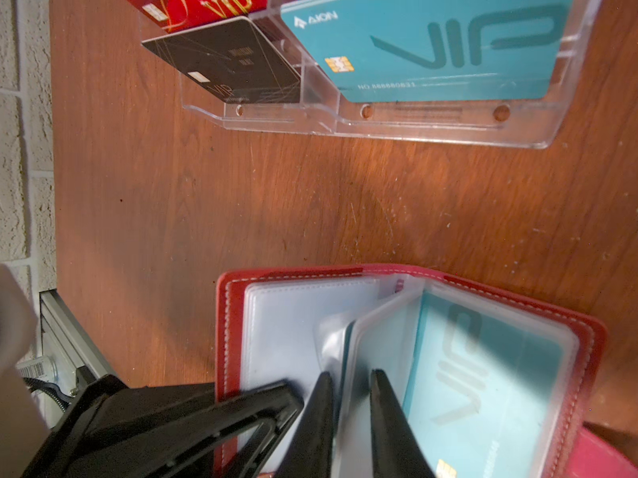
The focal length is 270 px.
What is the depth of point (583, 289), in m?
0.101
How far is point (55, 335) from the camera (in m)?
0.482
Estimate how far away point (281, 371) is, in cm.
11.1
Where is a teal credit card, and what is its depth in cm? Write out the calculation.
Pixel: (393, 50)
Edges: (308, 51), (558, 51)
Size in pixels = 558 - 308 = 250 px
Physical size ≈ 8.5 cm
Depth = focal length * physical size / size in pixels = 270 * 8.5 / 250 = 9.2 cm
